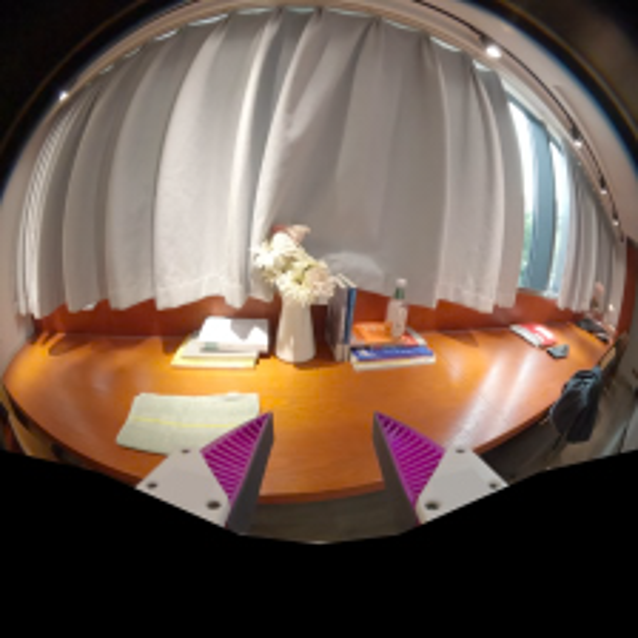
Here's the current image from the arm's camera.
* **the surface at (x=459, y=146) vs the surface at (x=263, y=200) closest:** the surface at (x=263, y=200)
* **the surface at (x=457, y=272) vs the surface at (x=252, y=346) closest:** the surface at (x=252, y=346)
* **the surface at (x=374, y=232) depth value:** 83.7 cm
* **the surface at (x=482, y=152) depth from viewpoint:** 66.0 cm
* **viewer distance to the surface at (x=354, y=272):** 85.8 cm
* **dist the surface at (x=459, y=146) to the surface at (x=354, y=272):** 70.5 cm
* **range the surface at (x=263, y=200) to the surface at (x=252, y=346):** 42.5 cm
